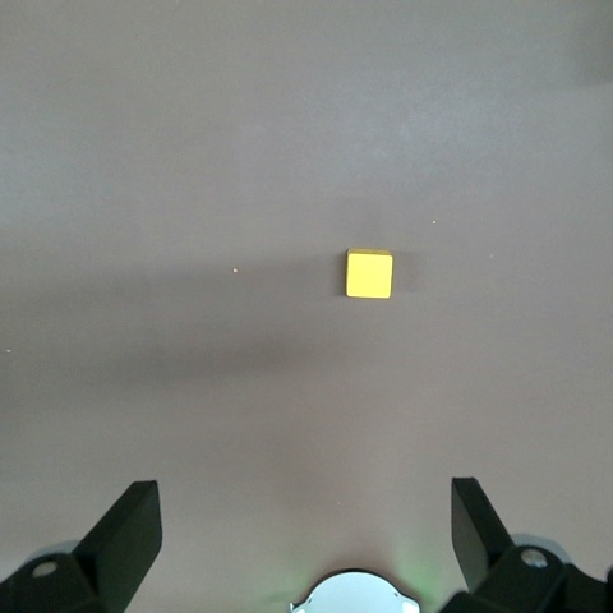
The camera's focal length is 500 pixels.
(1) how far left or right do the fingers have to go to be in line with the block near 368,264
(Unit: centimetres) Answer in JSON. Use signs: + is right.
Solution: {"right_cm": 4.7}
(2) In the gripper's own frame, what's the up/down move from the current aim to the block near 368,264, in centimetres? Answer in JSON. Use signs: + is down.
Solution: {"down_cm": -6.3}
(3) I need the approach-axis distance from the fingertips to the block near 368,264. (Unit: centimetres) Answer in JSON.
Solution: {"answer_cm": 40.0}
